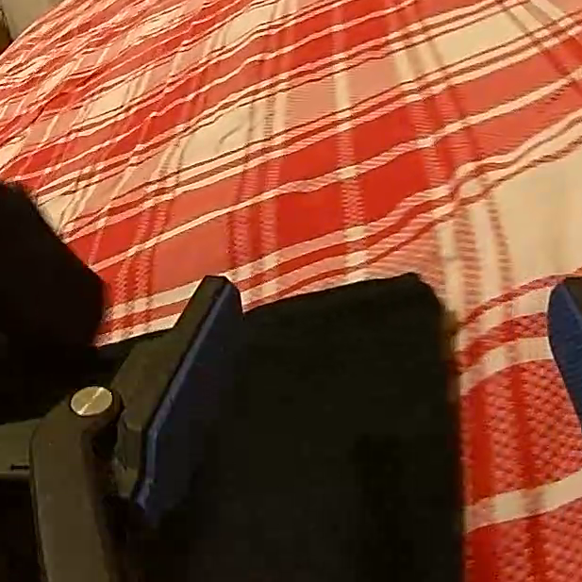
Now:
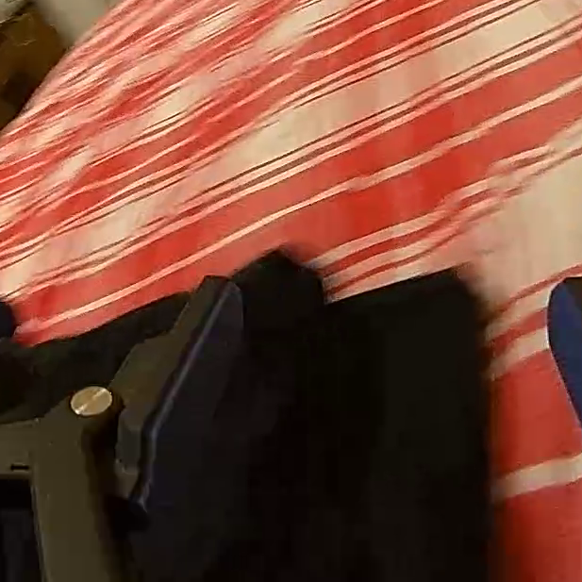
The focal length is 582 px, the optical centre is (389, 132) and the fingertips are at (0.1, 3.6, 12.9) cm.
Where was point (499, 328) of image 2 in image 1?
[469, 337]
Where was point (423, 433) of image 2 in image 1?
[381, 448]
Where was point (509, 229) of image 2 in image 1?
[472, 237]
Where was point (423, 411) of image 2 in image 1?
[380, 425]
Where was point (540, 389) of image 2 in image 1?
[513, 403]
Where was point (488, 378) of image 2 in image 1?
[457, 389]
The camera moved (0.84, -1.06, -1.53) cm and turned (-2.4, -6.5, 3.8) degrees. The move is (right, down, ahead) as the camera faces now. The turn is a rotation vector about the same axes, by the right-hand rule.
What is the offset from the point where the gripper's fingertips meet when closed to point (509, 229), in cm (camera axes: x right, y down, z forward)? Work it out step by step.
In image 1: (472, 237)
Lens distortion: small
Without the rotation = (472, 237) rotated by (2.4, 6.5, -3.8) degrees = (546, 206)
Shift in x = 546 - 509 = 37 px
Pixels from centre = 546 - 389 = 157 px
Depth = (focal length × move right - pixels from centre × move ahead) / shift = (582 × 0.84 - 157 × (-1.53)) / 37 = (488.88 - (-240.21)) / 37 = 729.09 / 37 = 19.7 cm
Right of the camera ≈ 4.2 cm
Down from the camera ≈ 3.4 cm
Offset = (right, down, depth) - fingertips = (4.2, 3.4, 19.7) - (0.1, 3.6, 12.9) = (4.1, -0.2, 6.8) cm
Between the fingers? no
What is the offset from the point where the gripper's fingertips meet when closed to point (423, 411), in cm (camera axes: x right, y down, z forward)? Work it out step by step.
In image 1: (380, 425)
Lens distortion: noticeable, but triangulation still works here
Without the rotation = (380, 425) rotated by (2.4, 6.5, -3.8) degrees = (464, 395)
Shift in x = 464 - 423 = 41 px
Pixels from centre = 464 - 389 = 75 px
Depth = (focal length × move right - pixels from centre × move ahead) / shift = (582 × 0.84 - 75 × (-1.53)) / 41 = (488.88 - (-114.75)) / 41 = 603.63 / 41 = 14.7 cm
Right of the camera ≈ 0.9 cm
Down from the camera ≈ 7.7 cm
Offset = (right, down, depth) - fingertips = (0.9, 7.7, 14.7) - (0.1, 3.6, 12.9) = (0.8, 4.1, 1.8) cm
Between the fingers? no
